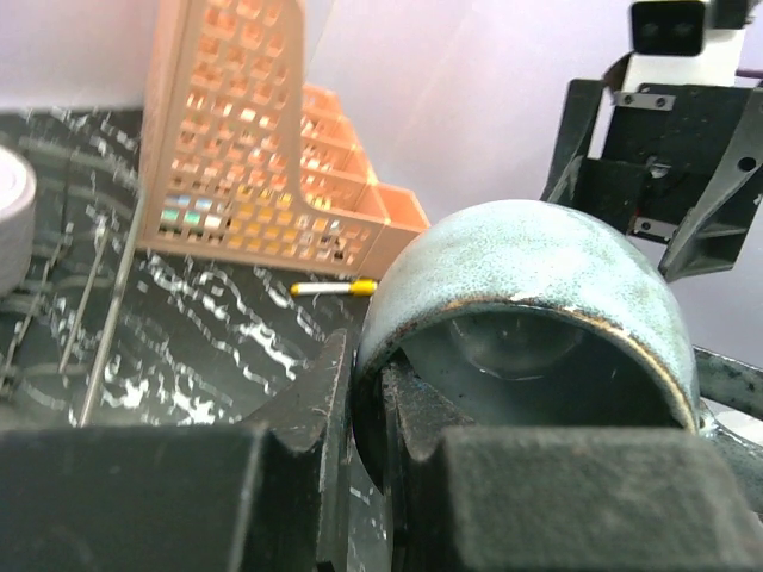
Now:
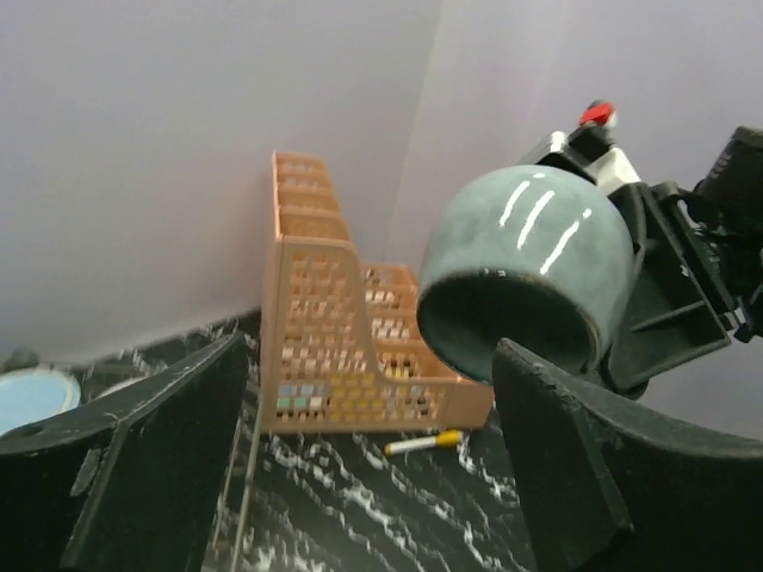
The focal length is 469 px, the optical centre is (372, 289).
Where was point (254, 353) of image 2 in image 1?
[131, 155]
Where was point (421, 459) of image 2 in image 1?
[331, 304]
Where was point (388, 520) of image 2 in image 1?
[290, 362]
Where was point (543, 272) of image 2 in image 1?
moved
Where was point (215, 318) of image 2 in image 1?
[75, 102]
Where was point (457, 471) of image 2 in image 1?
hidden
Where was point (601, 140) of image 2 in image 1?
moved
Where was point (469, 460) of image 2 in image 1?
hidden
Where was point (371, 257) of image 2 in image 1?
hidden
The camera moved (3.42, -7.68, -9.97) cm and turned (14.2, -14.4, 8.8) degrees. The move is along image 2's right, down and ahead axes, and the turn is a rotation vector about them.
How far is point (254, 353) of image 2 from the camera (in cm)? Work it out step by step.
Same point in image 1: (131, 155)
Lens distortion: small
Without the rotation = (131, 155) rotated by (-14.2, 14.4, -8.8) degrees = (263, 306)
Parallax in y = 306 − 353 = -47 px
Pixels from centre = 306 − 289 = 17 px
Depth = (focal length × move down − pixels from centre × move ahead) / parallax = (469 × (-7.68) − 17 × (-9.97)) / (-47) = (-3601.92 − (-169.49)) / (-47) = -3432.43 / (-47) = 73.0 cm
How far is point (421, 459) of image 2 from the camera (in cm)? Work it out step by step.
Same point in image 1: (331, 304)
Lens distortion: small
Without the rotation = (331, 304) rotated by (-14.2, 14.4, -8.8) degrees = (463, 422)
Parallax in x = 463 − 421 = 42 px
Pixels from centre = 463 − 372 = 91 px
Depth = (focal length × move right − pixels from centre × move ahead) / parallax = (469 × 3.42 − 91 × (-9.97)) / 42 = (1603.98 − (-907.27)) / 42 = 2511.25 / 42 = 59.8 cm
